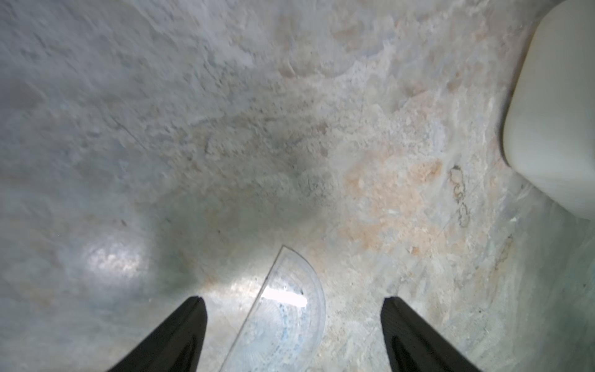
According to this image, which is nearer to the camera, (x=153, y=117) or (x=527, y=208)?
(x=153, y=117)

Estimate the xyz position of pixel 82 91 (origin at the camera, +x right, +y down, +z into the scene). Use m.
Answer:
(-0.087, -0.038, 0.086)

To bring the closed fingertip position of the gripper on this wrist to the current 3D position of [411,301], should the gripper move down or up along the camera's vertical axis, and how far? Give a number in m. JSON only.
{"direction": "down", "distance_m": 0.036}

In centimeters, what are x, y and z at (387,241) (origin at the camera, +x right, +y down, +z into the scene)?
(6.9, 3.6, 15.4)

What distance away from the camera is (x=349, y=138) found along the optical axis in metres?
0.131

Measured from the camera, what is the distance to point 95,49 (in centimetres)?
8.6

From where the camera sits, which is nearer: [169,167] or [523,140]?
[169,167]

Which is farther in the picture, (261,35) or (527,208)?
(527,208)

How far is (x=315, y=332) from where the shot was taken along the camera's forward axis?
142mm

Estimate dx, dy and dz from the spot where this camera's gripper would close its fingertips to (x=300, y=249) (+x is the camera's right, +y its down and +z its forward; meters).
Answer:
(0.004, -0.016, 0.034)

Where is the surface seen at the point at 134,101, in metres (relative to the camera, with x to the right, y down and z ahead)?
(-0.071, -0.037, 0.092)

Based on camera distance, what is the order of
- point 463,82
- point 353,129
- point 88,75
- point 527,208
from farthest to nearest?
point 527,208, point 463,82, point 353,129, point 88,75

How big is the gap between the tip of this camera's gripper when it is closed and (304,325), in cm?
5.5

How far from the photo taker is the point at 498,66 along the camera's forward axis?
0.174 m

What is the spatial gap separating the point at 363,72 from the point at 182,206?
126 mm

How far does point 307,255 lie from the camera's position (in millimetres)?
132

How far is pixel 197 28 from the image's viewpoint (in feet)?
0.318

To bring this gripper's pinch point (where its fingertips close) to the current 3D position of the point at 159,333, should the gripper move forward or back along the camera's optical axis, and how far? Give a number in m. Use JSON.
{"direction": "back", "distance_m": 0.023}

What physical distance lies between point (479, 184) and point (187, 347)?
0.240m

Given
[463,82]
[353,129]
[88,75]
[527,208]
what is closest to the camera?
[88,75]

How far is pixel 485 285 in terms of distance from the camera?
21.2 centimetres

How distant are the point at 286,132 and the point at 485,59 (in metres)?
0.179

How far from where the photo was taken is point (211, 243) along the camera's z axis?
110 mm

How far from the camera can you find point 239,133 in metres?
0.107

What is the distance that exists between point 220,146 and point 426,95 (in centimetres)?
14.6

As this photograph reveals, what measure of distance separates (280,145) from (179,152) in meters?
0.050

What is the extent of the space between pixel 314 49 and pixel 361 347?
0.195m
